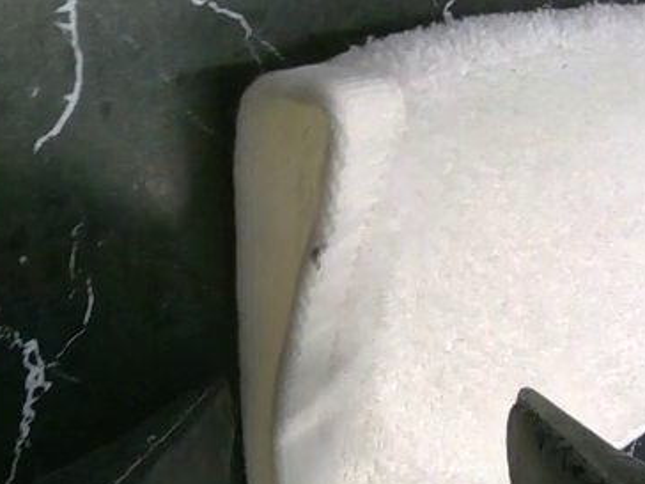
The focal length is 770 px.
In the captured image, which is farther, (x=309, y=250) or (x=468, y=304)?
(x=468, y=304)

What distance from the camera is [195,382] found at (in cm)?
14.6

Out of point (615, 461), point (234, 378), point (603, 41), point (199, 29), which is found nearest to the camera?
point (615, 461)

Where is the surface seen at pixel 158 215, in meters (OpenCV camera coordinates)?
(-0.027, -0.004, 0.132)

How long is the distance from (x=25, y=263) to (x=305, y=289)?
1.77 inches

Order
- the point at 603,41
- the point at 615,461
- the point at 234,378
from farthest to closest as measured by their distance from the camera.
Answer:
the point at 603,41 → the point at 234,378 → the point at 615,461

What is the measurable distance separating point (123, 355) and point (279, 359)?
2.8 centimetres

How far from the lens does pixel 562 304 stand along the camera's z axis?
0.693 ft

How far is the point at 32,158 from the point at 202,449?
5.5 cm

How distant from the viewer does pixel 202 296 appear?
14.2 centimetres

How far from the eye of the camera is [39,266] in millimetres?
121

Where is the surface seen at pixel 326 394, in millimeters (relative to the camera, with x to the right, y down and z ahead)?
(1, 31, 156)

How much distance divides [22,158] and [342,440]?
0.293 feet

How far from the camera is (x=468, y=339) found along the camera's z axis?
186 mm

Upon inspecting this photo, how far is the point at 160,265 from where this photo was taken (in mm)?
135

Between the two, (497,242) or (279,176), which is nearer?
(279,176)

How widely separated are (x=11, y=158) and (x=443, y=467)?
0.433ft

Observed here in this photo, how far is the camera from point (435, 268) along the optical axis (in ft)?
0.552

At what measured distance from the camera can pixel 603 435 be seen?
10.11 inches

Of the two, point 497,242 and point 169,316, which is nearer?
point 169,316

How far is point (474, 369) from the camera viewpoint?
192 millimetres

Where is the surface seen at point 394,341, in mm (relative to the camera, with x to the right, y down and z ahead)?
(16, 22, 167)

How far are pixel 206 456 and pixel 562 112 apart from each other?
4.36 inches
